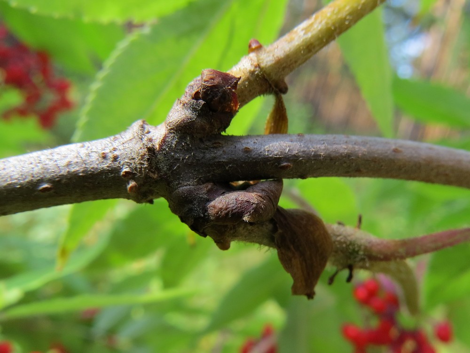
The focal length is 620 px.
* **length of the withered leaf at column 301, row 247:** 1.2 centimeters
* **the withered leaf at column 301, row 247 real width:** 0.8 centimeters
* **distance between the reddish brown bud at column 218, row 91 and the withered leaf at column 301, row 247:** 2.4 centimeters
